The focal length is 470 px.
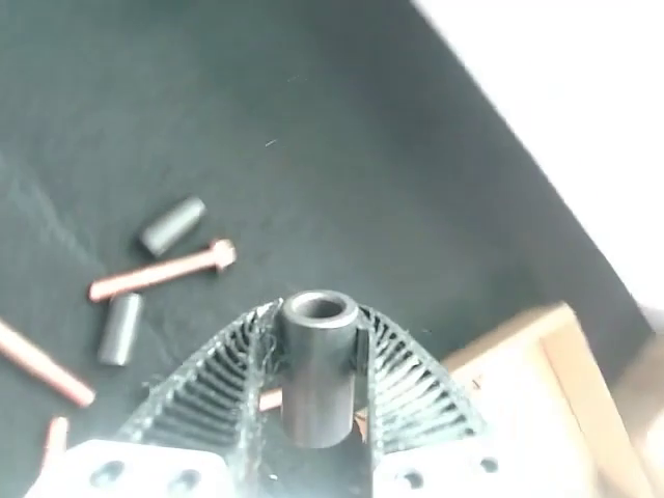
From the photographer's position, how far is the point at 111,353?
0.871ft

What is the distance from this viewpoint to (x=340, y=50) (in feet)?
1.218

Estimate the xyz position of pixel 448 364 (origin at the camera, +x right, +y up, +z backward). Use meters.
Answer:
(0.082, -0.083, -0.322)

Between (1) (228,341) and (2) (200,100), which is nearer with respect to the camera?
(1) (228,341)

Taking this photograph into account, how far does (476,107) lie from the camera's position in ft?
1.326

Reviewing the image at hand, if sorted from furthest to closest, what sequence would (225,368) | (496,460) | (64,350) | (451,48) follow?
(451,48), (64,350), (225,368), (496,460)

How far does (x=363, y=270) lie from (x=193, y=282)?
11.6cm

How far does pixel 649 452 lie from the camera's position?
31.7 cm

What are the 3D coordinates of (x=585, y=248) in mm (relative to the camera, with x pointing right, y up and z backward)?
(221, -5, -407)

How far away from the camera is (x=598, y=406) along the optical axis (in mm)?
332

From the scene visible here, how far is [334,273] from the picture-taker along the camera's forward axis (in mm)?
325

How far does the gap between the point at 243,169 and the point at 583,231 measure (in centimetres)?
29.6

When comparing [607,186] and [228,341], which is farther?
[607,186]

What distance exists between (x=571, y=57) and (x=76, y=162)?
33.6cm

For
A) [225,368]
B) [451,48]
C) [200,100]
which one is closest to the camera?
[225,368]

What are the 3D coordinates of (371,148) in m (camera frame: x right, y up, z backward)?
(0.034, 0.072, -0.360)

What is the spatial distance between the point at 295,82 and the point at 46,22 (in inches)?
6.49

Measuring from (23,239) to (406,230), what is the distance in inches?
9.70

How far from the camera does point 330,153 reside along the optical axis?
347 mm

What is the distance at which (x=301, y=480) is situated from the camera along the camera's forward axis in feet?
0.935

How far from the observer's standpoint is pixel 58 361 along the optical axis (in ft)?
0.848

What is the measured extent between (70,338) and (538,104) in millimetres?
365
